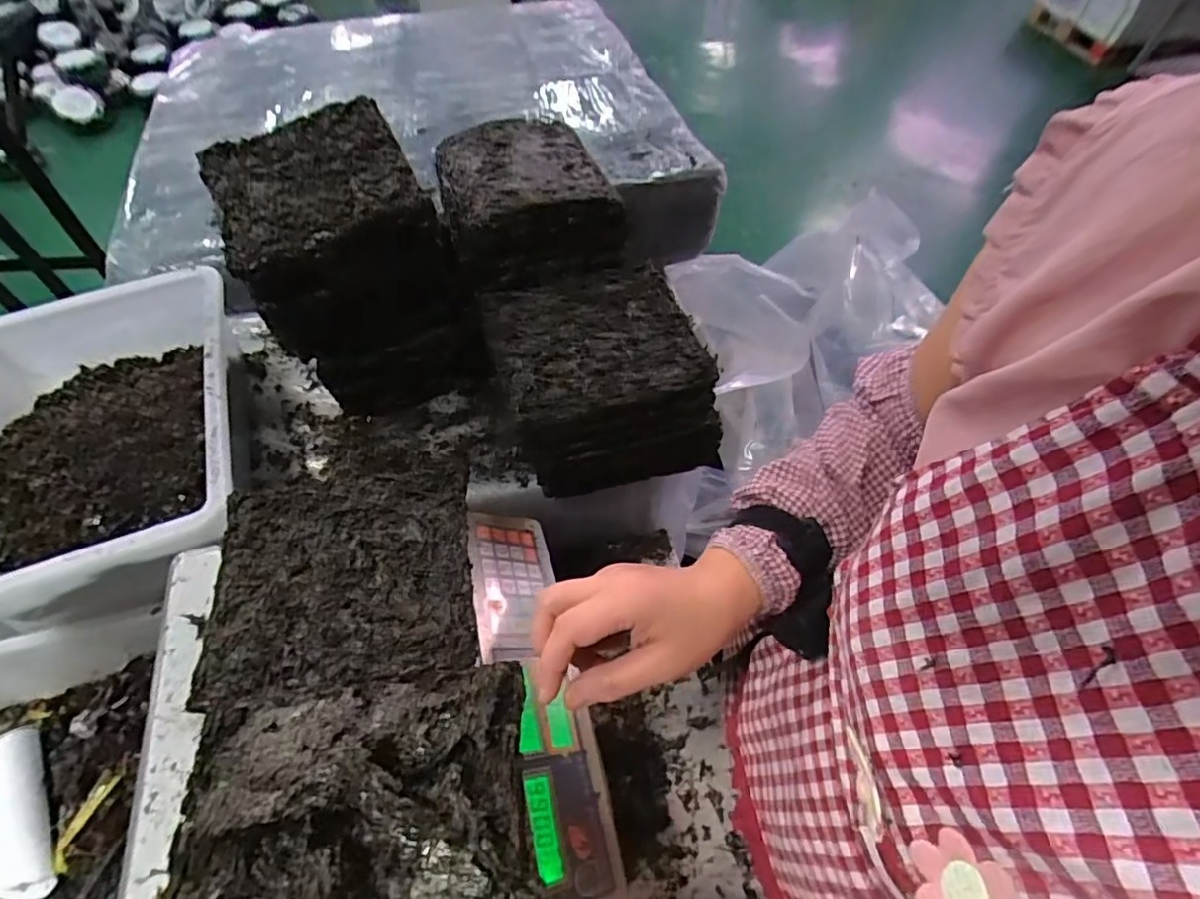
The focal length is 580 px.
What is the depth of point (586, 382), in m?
0.56
